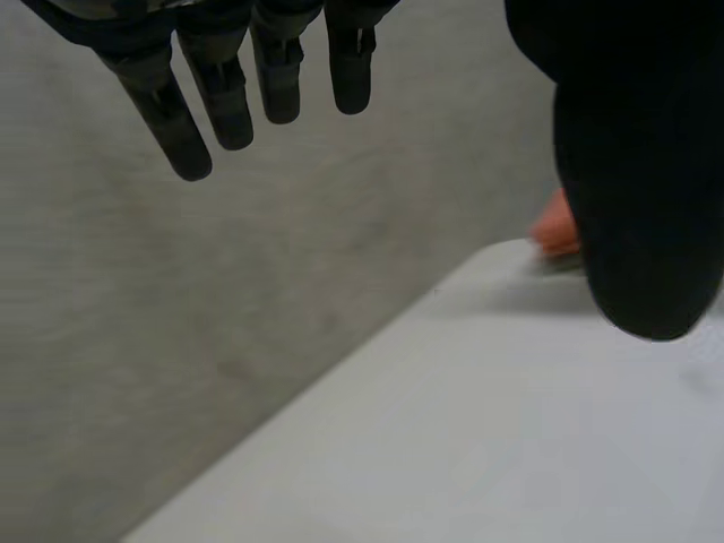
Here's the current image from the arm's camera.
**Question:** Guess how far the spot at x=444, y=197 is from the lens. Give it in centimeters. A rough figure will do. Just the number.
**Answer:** 94

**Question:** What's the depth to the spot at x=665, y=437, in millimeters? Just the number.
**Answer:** 337

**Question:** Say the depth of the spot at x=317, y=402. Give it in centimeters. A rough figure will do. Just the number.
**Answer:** 66

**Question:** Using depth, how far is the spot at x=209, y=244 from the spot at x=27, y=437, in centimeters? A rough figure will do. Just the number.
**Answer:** 32

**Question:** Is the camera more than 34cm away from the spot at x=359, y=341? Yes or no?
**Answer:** yes

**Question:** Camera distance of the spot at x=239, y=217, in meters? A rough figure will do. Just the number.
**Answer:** 0.68

